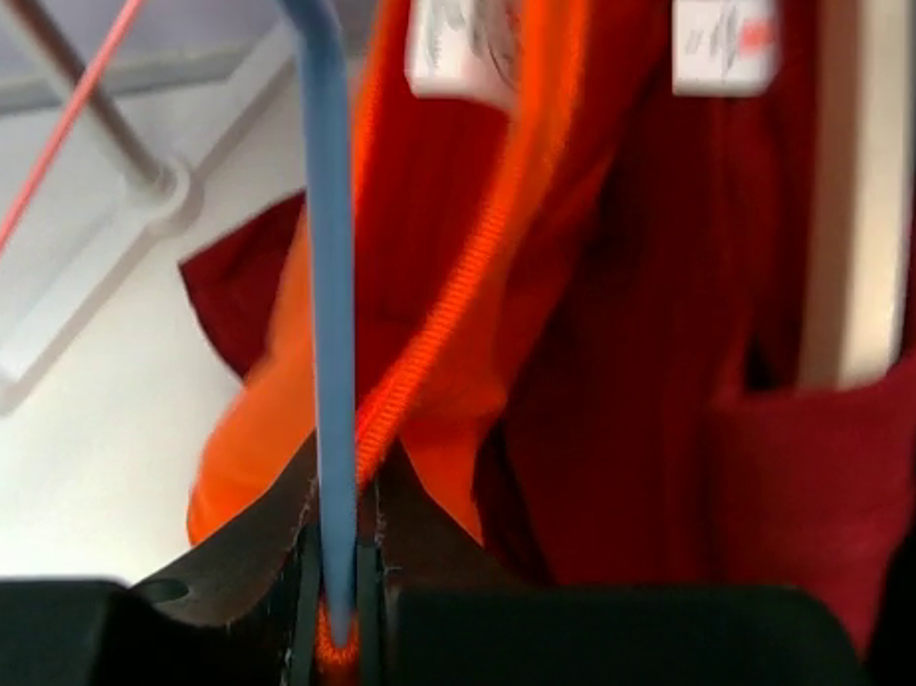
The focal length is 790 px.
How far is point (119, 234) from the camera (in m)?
0.553
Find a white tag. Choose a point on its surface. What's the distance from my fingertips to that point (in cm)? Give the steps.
Where the fingertips would meet: at (355, 438), depth ≈ 14.9 cm
White tag: at (724, 44), depth ≈ 18.3 cm
Ahead = object depth − fingertip depth = 18.3 − 14.9 = 3.4 cm
Right of the fingertips ≈ 8.6 cm
Down from the fingertips ≈ -8.8 cm
Total distance = √(ahead² + right² + down²) = √(3.4² + 8.6² + (-8.8)²) = 12.8 cm
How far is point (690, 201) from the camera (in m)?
0.190
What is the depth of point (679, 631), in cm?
3.2
